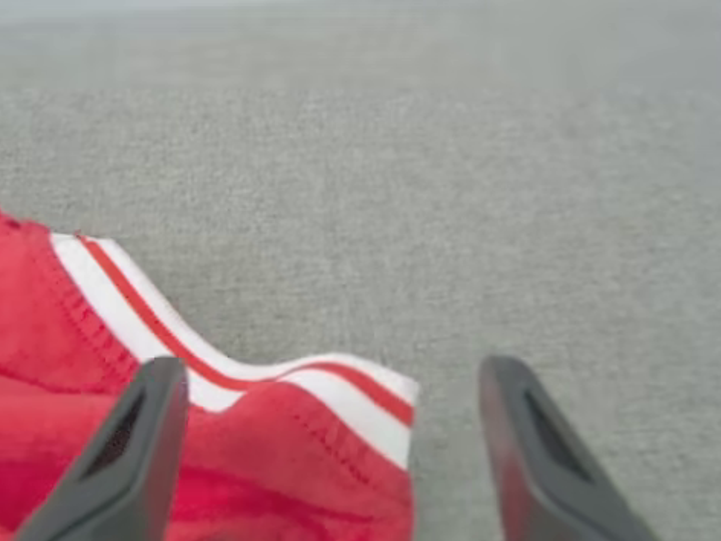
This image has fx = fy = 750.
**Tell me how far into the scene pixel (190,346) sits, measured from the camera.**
~0.180 meters

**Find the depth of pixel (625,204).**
~0.258 meters

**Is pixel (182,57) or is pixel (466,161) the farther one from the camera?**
Pixel (182,57)

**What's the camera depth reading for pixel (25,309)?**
~0.180 meters

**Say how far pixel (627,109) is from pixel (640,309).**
~0.106 meters

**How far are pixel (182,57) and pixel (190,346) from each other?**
~0.180 meters

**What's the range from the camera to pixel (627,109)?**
~0.299 meters

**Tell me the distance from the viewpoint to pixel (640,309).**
~0.225 meters

